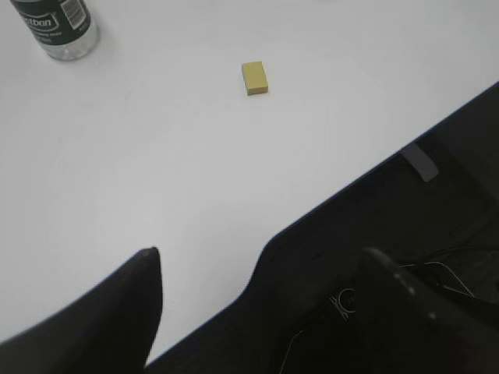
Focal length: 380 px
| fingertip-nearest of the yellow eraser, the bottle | The yellow eraser. |
